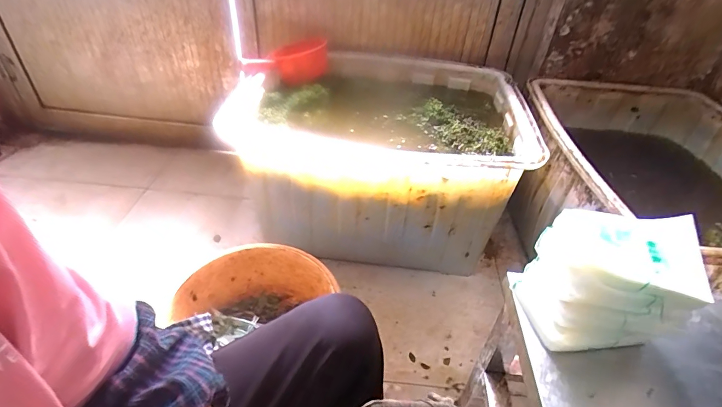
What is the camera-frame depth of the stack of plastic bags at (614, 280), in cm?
48.6
